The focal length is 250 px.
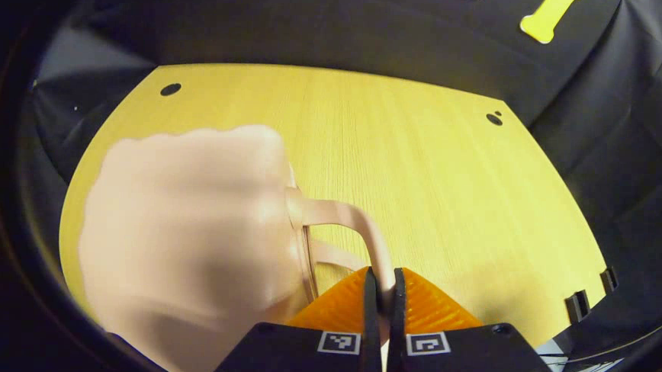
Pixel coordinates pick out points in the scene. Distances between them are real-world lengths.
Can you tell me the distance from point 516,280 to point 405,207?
24.6cm

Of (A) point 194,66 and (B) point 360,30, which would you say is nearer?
(B) point 360,30

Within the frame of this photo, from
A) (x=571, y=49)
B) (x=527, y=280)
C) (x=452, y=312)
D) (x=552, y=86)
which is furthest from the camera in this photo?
(x=552, y=86)

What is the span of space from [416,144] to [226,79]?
0.490 metres

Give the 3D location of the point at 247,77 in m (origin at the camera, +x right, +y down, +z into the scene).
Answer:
(-0.224, -0.293, 0.531)

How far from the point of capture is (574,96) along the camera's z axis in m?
0.475

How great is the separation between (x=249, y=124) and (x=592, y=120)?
106.7cm

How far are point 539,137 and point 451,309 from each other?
0.998m

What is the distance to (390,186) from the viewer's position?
1.294 feet

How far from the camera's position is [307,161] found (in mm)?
408

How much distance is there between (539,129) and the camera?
26.44 inches

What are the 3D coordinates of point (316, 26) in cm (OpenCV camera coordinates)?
(-5.6, -39.0, 43.0)

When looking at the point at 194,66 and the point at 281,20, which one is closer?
the point at 281,20

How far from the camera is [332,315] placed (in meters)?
0.096

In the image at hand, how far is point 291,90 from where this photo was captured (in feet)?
1.699

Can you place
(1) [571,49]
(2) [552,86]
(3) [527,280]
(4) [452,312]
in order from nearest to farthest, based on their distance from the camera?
(4) [452,312] < (3) [527,280] < (1) [571,49] < (2) [552,86]

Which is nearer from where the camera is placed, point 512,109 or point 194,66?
point 194,66

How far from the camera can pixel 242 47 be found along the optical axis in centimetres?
48.3

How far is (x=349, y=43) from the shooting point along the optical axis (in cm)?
48.1

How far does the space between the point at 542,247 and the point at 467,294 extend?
0.214 metres

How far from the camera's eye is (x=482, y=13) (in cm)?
34.0

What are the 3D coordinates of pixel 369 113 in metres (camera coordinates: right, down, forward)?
(0.080, -0.179, 0.501)

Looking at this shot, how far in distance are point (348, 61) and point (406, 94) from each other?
18.0 cm
